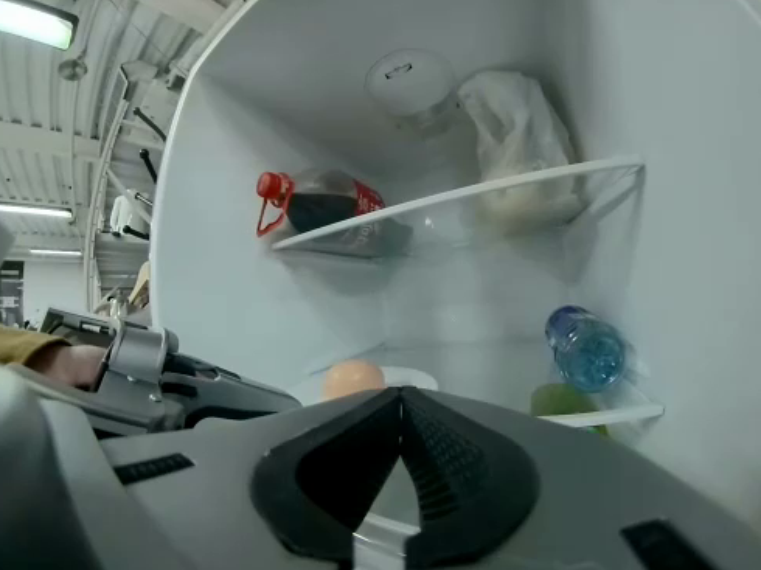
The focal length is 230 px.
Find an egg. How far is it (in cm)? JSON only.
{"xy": [350, 376], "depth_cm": 20.8}
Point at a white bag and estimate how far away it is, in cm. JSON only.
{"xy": [519, 134], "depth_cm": 24.2}
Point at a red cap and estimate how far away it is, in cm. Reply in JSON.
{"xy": [271, 185], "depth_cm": 22.0}
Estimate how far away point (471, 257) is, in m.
0.45
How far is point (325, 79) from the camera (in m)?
0.24
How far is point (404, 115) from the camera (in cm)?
32.6
